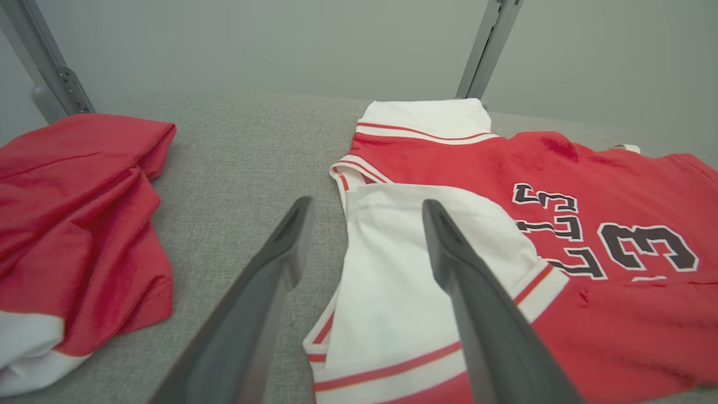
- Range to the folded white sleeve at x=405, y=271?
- 17.1 centimetres.
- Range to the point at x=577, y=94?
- 74.3 centimetres.
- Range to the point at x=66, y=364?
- 11.9 centimetres.
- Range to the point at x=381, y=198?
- 19.2 centimetres.
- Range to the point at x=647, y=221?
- 23.8 centimetres.
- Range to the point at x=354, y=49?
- 63.8 centimetres.
